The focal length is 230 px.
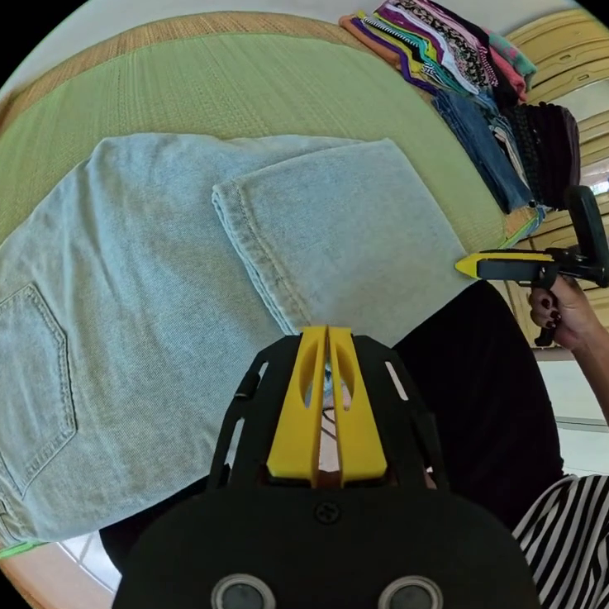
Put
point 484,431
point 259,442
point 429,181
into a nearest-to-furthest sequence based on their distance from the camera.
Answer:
point 259,442 < point 484,431 < point 429,181

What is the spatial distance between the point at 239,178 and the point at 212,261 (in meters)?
0.104

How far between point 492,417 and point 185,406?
0.411 m

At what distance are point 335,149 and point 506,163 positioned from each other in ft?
2.775

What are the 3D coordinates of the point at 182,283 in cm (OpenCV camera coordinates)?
(-12.3, -2.4, 22.0)

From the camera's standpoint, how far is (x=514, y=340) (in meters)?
0.298

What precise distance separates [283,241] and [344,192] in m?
0.115

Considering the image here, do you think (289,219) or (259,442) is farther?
(289,219)

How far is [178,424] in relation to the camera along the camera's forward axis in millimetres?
191

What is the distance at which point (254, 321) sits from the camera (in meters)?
0.236

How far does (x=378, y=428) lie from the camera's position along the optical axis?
6.7cm

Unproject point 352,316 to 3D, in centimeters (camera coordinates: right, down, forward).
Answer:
(5.5, 1.3, 26.2)

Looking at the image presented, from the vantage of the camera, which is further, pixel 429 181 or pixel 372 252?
pixel 429 181

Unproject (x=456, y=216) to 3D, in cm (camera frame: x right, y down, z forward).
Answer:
(31.5, -20.0, 41.6)

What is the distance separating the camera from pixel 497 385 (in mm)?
272

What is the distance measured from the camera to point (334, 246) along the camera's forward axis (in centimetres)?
27.2

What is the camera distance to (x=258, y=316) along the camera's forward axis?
9.36 inches

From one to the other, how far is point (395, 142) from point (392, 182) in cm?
18.6

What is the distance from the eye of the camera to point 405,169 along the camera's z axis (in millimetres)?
334

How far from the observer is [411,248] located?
0.308m

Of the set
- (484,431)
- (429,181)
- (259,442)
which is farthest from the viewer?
(429,181)

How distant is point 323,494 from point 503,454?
0.364 meters
